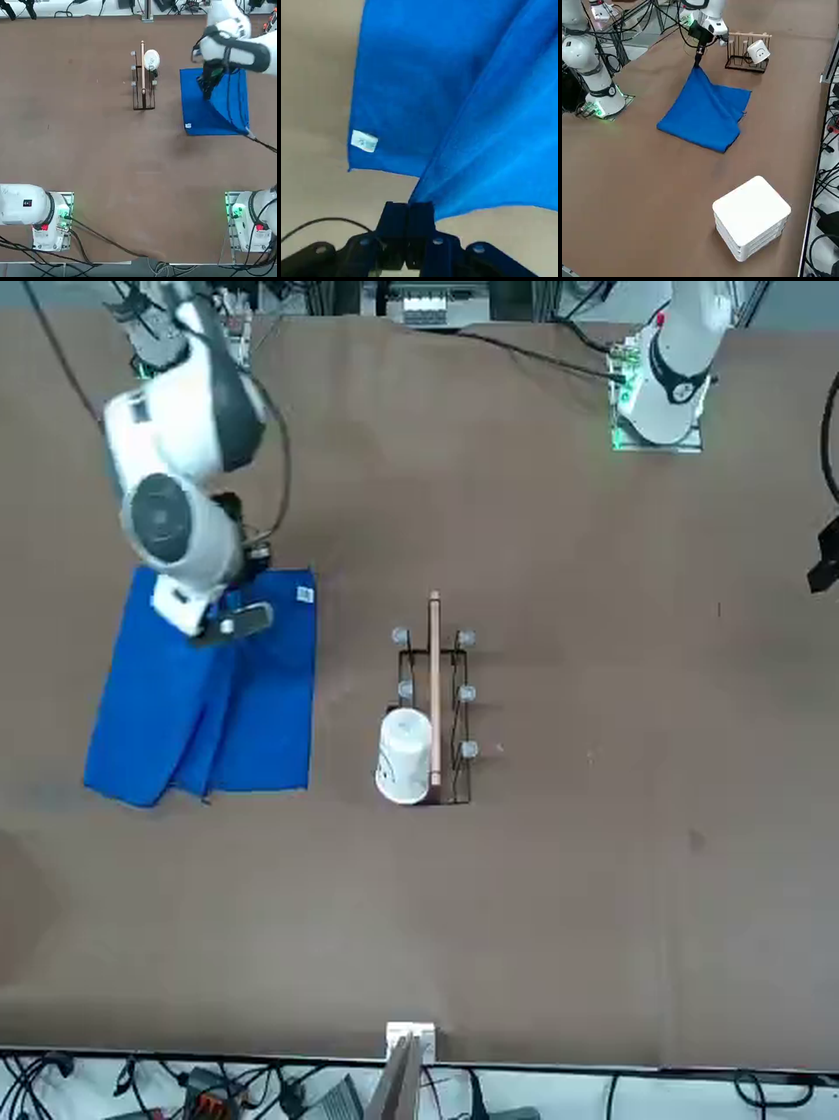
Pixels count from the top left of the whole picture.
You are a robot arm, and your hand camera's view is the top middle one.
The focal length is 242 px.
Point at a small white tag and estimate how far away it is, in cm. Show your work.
Location: (365, 141)
Endpoints: (351, 137), (376, 146)
Apparent size = √((376 - 351)² + (146 - 137)²) = 27 px
Real size ≈ 3.4 cm
Distance from the camera = focal length × real size / apparent size = 242 × 3.4 / 27 = 30.5 cm
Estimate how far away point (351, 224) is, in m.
0.398
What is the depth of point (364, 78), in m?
0.279
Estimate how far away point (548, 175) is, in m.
0.338
